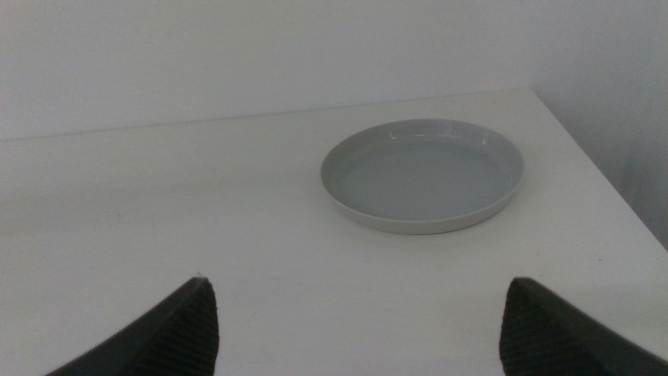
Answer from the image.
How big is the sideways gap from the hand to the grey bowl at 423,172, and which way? About 3.1 in right.
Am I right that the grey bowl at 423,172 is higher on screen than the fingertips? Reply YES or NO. YES.
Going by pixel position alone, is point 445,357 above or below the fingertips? In the shot, point 445,357 is below the fingertips.
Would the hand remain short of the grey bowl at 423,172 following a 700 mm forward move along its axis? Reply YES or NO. NO
